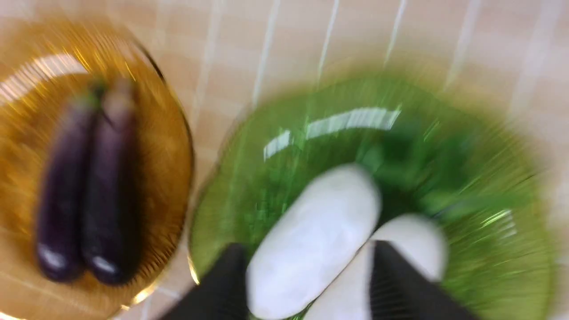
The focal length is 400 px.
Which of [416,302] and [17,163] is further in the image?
[17,163]

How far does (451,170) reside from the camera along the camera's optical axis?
255 mm

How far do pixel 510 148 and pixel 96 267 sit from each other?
0.296m

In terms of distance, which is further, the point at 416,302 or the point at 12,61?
the point at 12,61

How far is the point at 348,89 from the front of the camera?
0.271 m

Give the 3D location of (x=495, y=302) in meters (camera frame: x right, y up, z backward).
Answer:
(0.127, -0.085, -0.254)

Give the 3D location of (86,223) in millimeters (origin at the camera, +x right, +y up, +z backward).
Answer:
(-153, -42, -301)

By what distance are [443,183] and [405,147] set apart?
0.033 metres

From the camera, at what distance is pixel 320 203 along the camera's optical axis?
0.240 metres

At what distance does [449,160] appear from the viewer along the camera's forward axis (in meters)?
0.255

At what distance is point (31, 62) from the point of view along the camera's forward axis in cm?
34.2

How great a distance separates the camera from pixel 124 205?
0.301m

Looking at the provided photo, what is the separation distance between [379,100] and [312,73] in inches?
2.20

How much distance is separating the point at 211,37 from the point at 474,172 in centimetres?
21.3

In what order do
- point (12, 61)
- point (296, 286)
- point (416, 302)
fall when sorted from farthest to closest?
1. point (12, 61)
2. point (296, 286)
3. point (416, 302)

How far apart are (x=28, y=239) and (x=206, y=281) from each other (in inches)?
13.69

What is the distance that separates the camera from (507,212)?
0.816ft

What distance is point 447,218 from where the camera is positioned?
0.259 meters

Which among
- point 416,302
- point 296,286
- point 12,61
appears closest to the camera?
point 416,302

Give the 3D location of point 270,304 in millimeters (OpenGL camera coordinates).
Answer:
(-14, -83, -246)

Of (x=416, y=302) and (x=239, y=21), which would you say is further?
(x=239, y=21)

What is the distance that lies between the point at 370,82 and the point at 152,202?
18.7 cm

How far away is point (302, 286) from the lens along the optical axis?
0.242 metres
